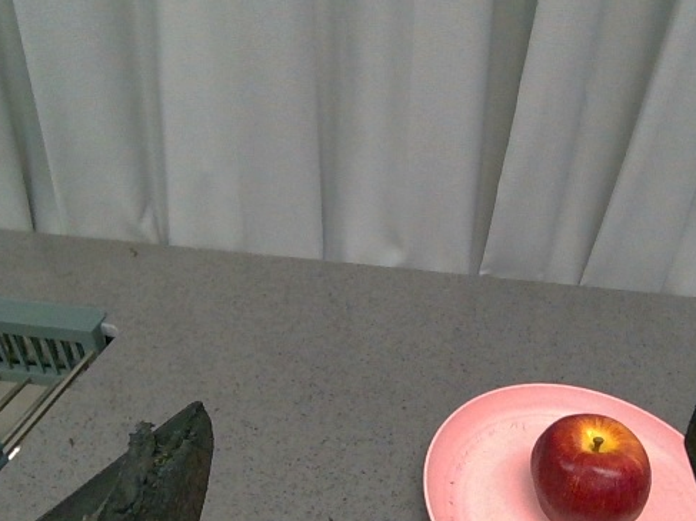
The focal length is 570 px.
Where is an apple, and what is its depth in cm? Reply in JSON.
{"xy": [590, 471], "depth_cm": 36.6}
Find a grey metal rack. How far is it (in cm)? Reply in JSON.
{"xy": [6, 353], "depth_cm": 61.7}
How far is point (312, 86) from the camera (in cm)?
62.5
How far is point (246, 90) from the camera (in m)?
0.632
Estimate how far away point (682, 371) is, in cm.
58.2
